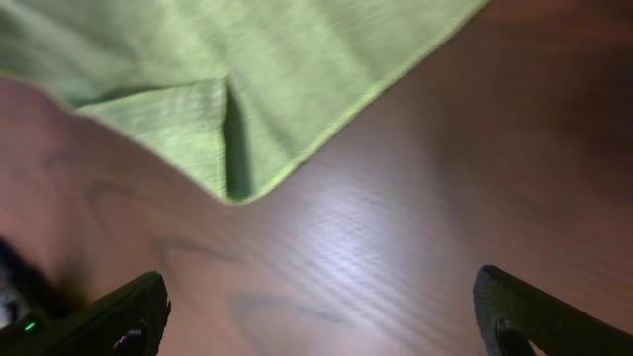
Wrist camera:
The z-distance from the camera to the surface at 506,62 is 14.1 centimeters.
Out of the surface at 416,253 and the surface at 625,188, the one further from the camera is the surface at 416,253.
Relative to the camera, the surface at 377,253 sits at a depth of 18.4 centimeters.
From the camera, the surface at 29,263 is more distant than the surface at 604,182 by 31.3 centimeters.
